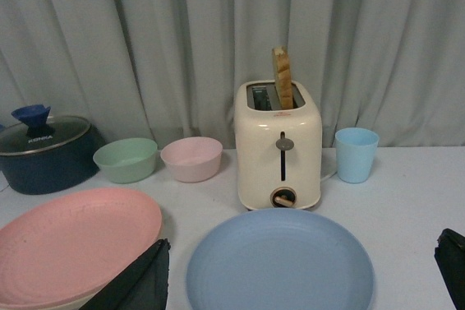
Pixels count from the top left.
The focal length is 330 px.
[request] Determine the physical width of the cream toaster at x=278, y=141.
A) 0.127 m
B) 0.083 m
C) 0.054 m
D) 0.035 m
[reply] A) 0.127 m
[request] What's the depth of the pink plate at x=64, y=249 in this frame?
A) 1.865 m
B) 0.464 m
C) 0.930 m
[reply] B) 0.464 m
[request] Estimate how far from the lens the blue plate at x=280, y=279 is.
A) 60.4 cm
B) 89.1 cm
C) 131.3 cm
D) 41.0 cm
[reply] D) 41.0 cm
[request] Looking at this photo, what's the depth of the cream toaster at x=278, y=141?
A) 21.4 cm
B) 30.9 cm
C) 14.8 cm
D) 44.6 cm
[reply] D) 44.6 cm
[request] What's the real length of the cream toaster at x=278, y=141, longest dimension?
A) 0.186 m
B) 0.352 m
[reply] A) 0.186 m
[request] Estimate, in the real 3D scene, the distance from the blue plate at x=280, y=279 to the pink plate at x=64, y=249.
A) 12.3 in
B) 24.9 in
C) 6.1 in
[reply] A) 12.3 in
